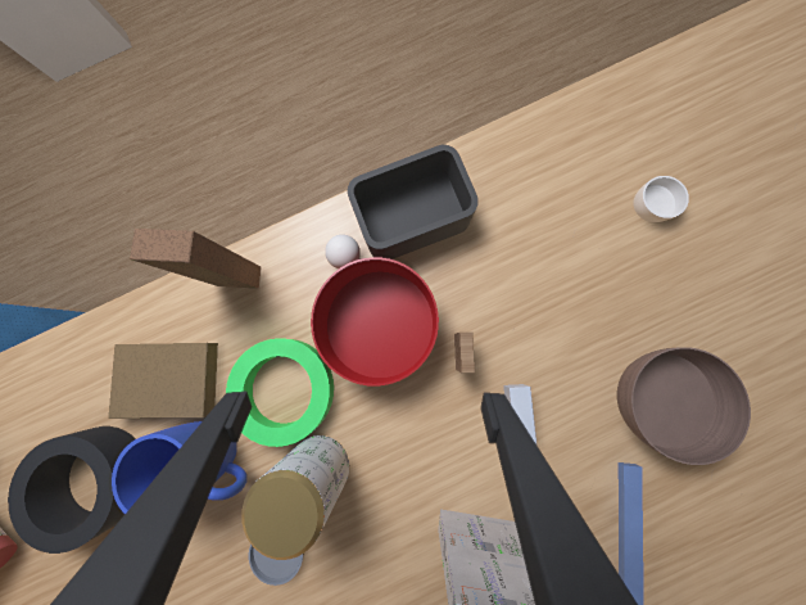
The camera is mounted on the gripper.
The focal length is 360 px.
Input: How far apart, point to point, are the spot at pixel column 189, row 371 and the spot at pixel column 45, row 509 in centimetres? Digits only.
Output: 19.9
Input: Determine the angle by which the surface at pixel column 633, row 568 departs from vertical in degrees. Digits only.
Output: 90
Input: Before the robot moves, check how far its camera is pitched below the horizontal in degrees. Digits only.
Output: 83
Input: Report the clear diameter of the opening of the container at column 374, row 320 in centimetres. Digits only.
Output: 12.4
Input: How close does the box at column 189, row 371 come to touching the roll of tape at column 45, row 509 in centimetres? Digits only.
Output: 1.6
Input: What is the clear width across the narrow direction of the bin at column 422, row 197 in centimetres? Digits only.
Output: 7.1
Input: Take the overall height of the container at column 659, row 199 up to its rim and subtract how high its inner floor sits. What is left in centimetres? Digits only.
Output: 1.6
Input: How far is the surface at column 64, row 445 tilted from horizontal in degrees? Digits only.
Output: 0
